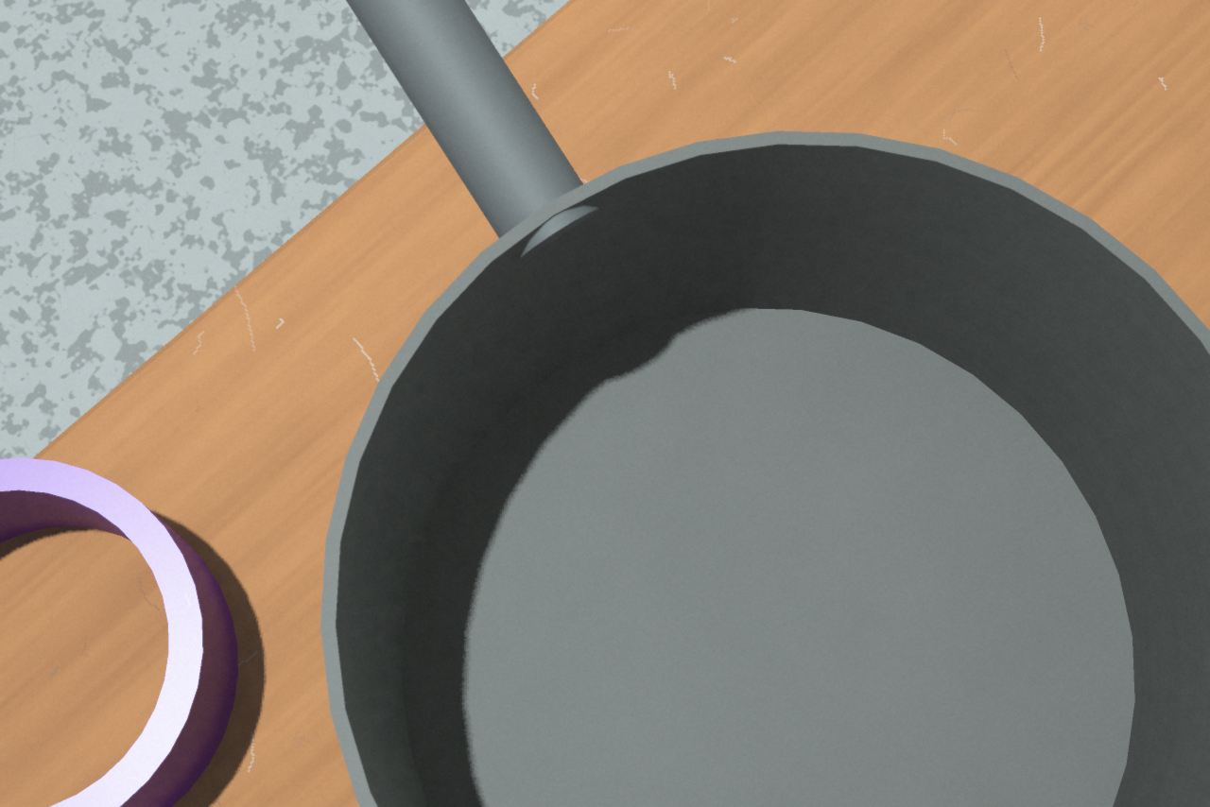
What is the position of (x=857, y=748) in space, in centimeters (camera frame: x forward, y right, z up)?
(49.4, 6.4, -8.8)

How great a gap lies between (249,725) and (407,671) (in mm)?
43

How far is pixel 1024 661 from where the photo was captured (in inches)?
19.67

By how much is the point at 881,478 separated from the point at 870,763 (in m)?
0.074

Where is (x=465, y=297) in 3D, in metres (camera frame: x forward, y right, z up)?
(0.410, -0.029, 0.022)

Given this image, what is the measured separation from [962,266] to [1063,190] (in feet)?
0.292

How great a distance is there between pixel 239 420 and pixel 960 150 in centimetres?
21.0

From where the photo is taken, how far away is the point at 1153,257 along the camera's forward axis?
531mm

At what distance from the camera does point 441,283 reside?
0.527 metres

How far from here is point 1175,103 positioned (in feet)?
1.777

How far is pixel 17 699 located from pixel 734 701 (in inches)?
7.23

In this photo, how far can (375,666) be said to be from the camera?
0.446 metres

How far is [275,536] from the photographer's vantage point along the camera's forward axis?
1.672 ft

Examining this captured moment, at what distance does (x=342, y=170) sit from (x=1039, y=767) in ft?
2.848

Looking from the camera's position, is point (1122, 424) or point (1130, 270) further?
point (1122, 424)

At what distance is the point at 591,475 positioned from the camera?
1.674 ft

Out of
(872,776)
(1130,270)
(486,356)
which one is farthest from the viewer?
(872,776)

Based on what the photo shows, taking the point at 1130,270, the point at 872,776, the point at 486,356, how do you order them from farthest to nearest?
the point at 872,776, the point at 486,356, the point at 1130,270

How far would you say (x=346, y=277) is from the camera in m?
0.527

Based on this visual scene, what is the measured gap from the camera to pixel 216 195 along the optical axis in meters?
1.272

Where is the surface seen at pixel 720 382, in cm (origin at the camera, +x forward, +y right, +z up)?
(51.7, 3.1, 0.6)

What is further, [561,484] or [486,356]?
[561,484]
